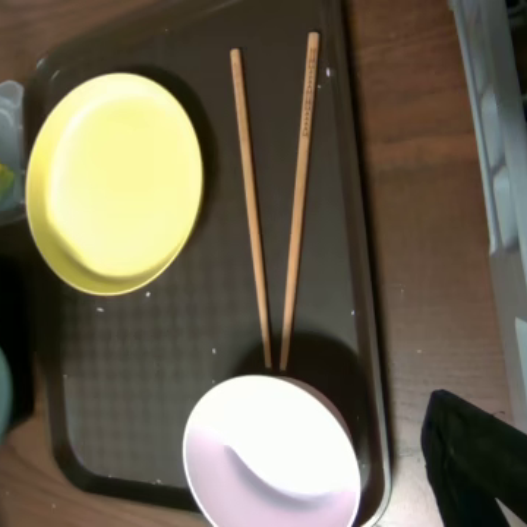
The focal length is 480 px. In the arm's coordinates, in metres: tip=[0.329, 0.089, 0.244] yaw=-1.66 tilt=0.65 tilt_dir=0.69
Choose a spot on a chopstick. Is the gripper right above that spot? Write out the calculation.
Chopstick: pixel (234, 53)
Where the gripper would land: (377, 321)
Offset right in the picture ≈ -0.099 m
Offset up in the picture ≈ 0.197 m
Picture right, in the arm's axes = (cos(yaw), sin(yaw)) = (cos(-1.66), sin(-1.66)) = (-0.089, -0.996)
Picture up, in the arm's axes = (-sin(yaw), cos(yaw)) = (0.996, -0.089)
Move = offset right × picture right + offset up × picture up = -0.099 × (-0.089, -0.996) + 0.197 × (0.996, -0.089) = (0.205, 0.081) m
Goal = tip + move = (0.329, 0.089) + (0.205, 0.081) = (0.534, 0.170) m
Length of the move = √(0.205² + 0.081²) = 0.220 m
Lined up (within 0.02 m)? 0.220 ≥ 0.02, so no
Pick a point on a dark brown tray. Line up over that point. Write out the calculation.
Dark brown tray: pixel (152, 343)
Where the gripper would land: (377, 321)
Offset right in the picture ≈ -0.178 m
Offset up in the picture ≈ -0.028 m
Picture right, in the arm's axes = (cos(yaw), sin(yaw)) = (cos(-1.66), sin(-1.66)) = (-0.089, -0.996)
Picture up, in the arm's axes = (-sin(yaw), cos(yaw)) = (0.996, -0.089)
Move = offset right × picture right + offset up × picture up = -0.178 × (-0.089, -0.996) + (-0.028) × (0.996, -0.089) = (-0.012, 0.180) m
Goal = tip + move = (0.329, 0.089) + (-0.012, 0.180) = (0.317, 0.269) m
Length of the move = √((-0.012)² + 0.180²) = 0.180 m
Lined up before the move (within 0.02 m)? 0.180 ≥ 0.02, so no
